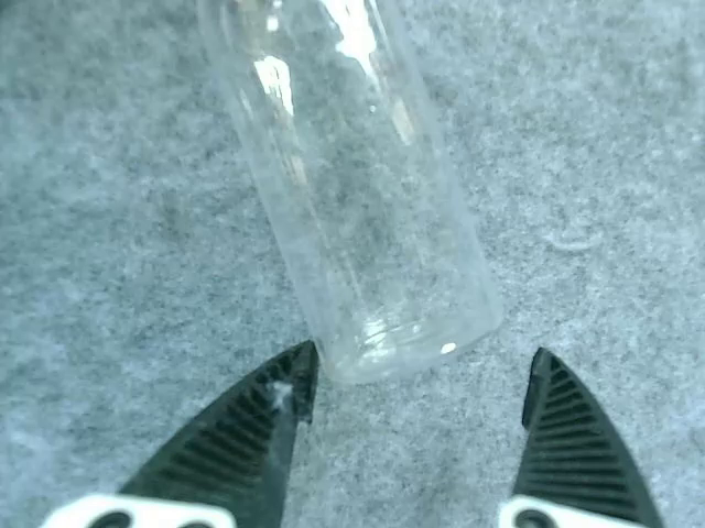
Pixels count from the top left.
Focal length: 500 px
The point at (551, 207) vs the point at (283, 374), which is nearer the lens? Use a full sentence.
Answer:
Of the point at (551, 207) and the point at (283, 374), the shallower in depth is the point at (283, 374).
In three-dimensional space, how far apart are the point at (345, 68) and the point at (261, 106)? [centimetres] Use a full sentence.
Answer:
As the crow flies, the point at (345, 68) to the point at (261, 106) is 2.4 cm.
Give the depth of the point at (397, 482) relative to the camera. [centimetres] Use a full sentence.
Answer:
From where the picture was taken, the point at (397, 482) is about 13.1 cm away.
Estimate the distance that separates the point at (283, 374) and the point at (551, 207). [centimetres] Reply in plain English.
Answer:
Straight-line distance, the point at (283, 374) to the point at (551, 207): 9.0 cm.
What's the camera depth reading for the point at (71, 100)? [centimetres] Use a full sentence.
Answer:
The point at (71, 100) is at a depth of 11.5 cm.
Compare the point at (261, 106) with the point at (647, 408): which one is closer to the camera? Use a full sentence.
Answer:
Looking at the point at (261, 106) and the point at (647, 408), the camera sits closer to the point at (261, 106).
